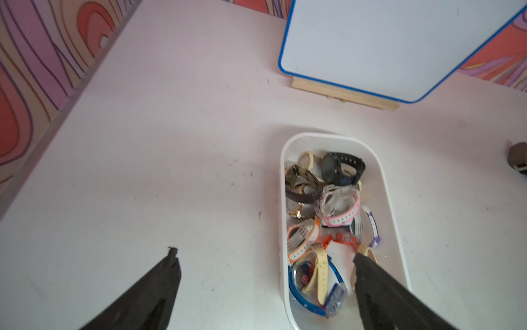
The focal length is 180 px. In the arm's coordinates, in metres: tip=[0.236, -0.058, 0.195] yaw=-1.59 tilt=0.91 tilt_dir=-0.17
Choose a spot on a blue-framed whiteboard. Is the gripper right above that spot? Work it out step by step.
Blue-framed whiteboard: at (385, 48)
Where the gripper would land: (240, 256)
Offset right in the picture ≈ 0.213 m
Offset up in the picture ≈ 0.290 m
Picture right, in the arm's axes = (cos(yaw), sin(yaw)) = (cos(-1.59), sin(-1.59)) = (-0.019, -1.000)
Picture up, in the arm's axes = (-sin(yaw), cos(yaw)) = (1.000, -0.019)
Move = offset right · picture right + offset up · picture up = 0.213 · (-0.019, -1.000) + 0.290 · (1.000, -0.019) = (0.286, -0.219) m
New position = tip + move = (0.236, -0.058) + (0.286, -0.219) = (0.522, -0.277) m
Length of the move = √(0.286² + (-0.219)²) = 0.360 m
Lined up (within 0.02 m)? 0.360 ≥ 0.02, so no
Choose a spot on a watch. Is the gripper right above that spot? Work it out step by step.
Watch: at (333, 175)
Where the gripper would land: (240, 256)
Offset right in the picture ≈ 0.135 m
Offset up in the picture ≈ 0.107 m
Picture right, in the arm's axes = (cos(yaw), sin(yaw)) = (cos(-1.59), sin(-1.59)) = (-0.019, -1.000)
Picture up, in the arm's axes = (-sin(yaw), cos(yaw)) = (1.000, -0.019)
Move = offset right · picture right + offset up · picture up = 0.135 · (-0.019, -1.000) + 0.107 · (1.000, -0.019) = (0.104, -0.137) m
New position = tip + move = (0.236, -0.058) + (0.104, -0.137) = (0.340, -0.195) m
Length of the move = √(0.104² + (-0.137)²) = 0.172 m
Lined up (within 0.02 m)? 0.172 ≥ 0.02, so no
